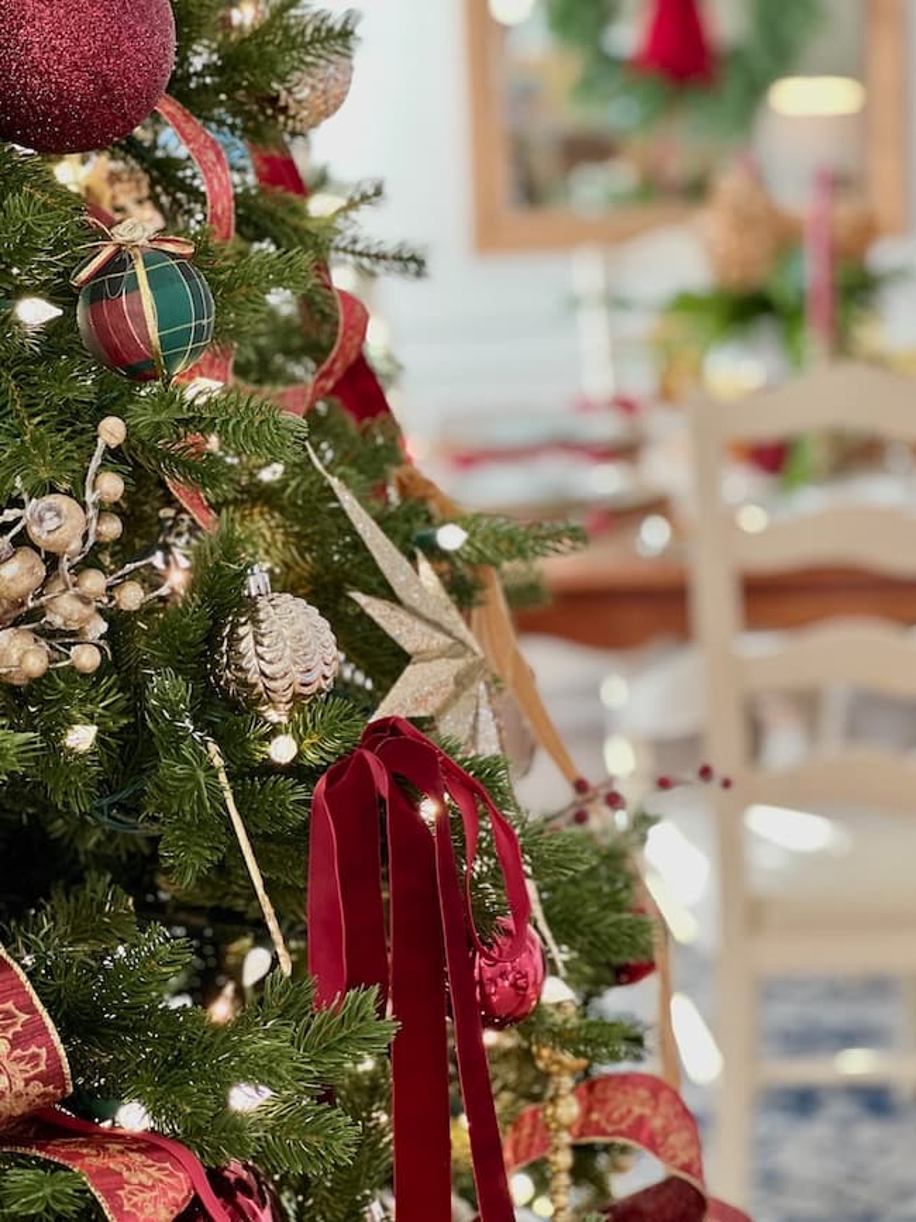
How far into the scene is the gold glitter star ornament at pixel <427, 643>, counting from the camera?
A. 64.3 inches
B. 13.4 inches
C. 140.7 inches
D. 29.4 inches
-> A
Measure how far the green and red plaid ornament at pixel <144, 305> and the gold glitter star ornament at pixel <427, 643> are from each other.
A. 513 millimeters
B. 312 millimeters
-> B
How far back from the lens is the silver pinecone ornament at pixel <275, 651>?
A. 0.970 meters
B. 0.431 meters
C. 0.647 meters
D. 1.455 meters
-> D
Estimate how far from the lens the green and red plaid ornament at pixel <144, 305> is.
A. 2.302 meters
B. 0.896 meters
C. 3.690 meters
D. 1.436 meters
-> D
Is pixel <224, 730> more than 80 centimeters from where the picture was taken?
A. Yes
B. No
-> A
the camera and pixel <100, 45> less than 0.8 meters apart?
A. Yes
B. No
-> B
